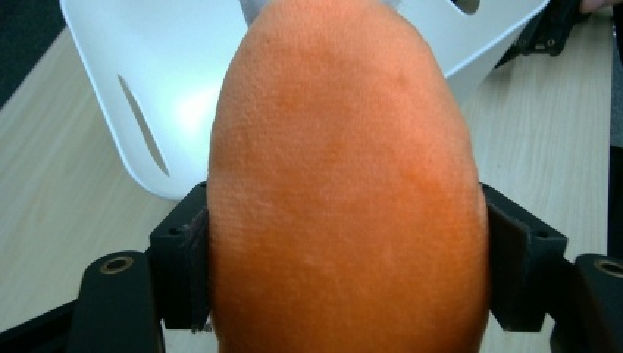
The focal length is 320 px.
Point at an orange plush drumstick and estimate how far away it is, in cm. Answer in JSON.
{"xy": [348, 246], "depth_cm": 6.4}
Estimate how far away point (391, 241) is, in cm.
6.5
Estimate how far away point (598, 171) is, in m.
0.288
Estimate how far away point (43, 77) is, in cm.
35.2
